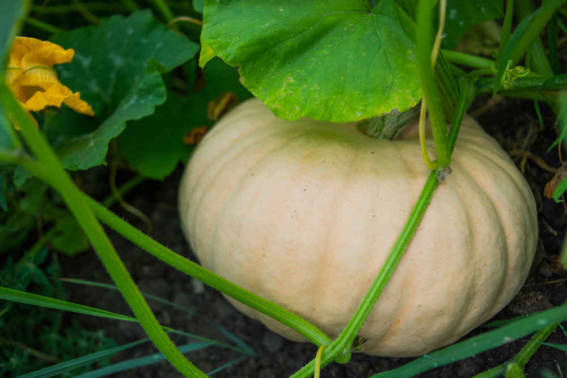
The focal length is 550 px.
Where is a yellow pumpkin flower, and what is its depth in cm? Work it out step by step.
Location: (40, 76)
Opposite edges: (12, 43), (88, 115)
Apparent span = √((88 − 12)² + (115 − 43)²) = 105 px
Physical span ≈ 10.3 cm
Depth = focal length × physical span / apparent span = 550 × 10.3 / 105 = 54.0 cm
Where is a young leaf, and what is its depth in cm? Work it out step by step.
Location: (115, 80)
Opposite edges: (63, 164), (154, 18)
Apparent span = √((154 − 63)² + (164 − 18)²) = 172 px
Physical span ≈ 21.4 cm
Depth = focal length × physical span / apparent span = 550 × 21.4 / 172 = 68.4 cm
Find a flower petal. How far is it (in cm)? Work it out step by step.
Location: (46, 56)
Opposite edges: (20, 62), (74, 51)
Apparent span = √((74 − 20)² + (62 − 51)²) = 55 px
Physical span ≈ 5.6 cm
Depth = focal length × physical span / apparent span = 550 × 5.6 / 55 = 56.0 cm
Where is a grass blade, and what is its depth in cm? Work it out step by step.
Location: (175, 305)
Opposite edges: (61, 278), (257, 355)
Apparent span = √((257 − 61)² + (355 − 278)²) = 211 px
Physical span ≈ 23.6 cm
Depth = focal length × physical span / apparent span = 550 × 23.6 / 211 = 61.5 cm
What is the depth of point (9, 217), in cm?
71.5
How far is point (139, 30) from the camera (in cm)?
68.7
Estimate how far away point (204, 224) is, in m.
0.584
